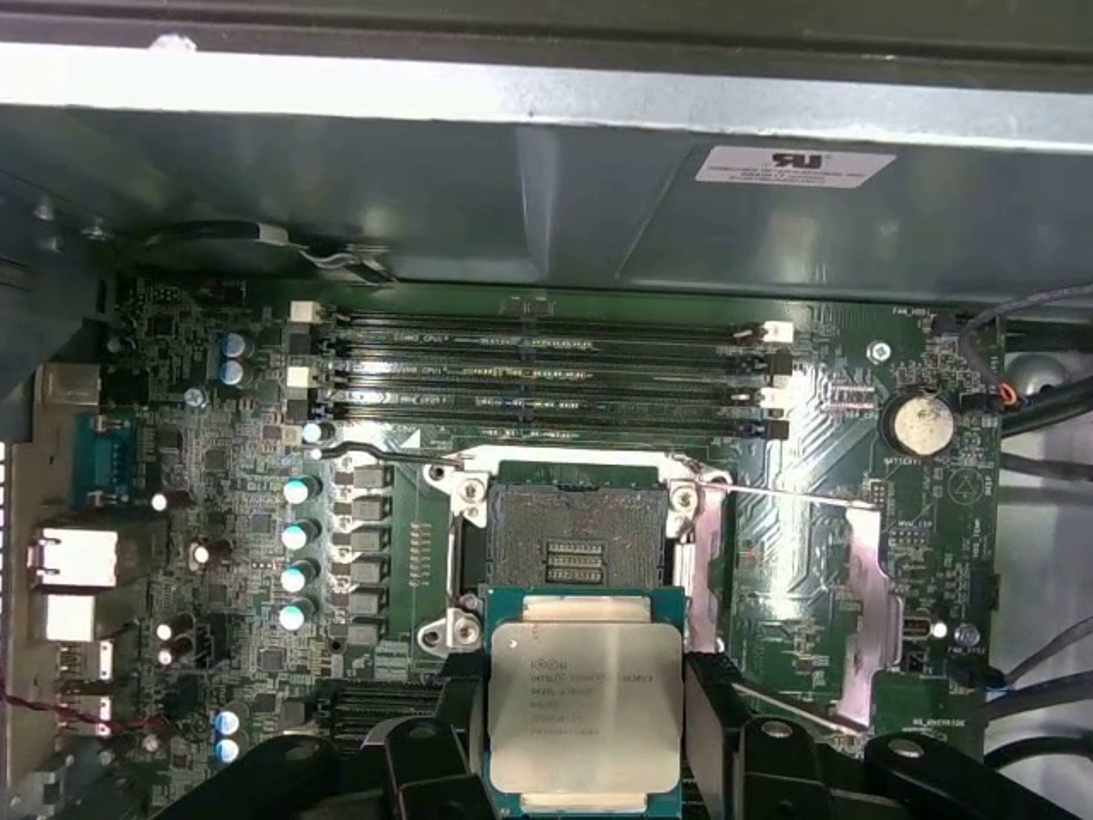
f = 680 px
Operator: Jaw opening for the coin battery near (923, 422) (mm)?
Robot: 24 mm
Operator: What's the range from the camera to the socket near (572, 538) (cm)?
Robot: 22.5 cm
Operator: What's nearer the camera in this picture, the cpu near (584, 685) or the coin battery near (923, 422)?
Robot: The cpu
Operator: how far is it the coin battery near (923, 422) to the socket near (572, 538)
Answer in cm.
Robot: 12.3 cm
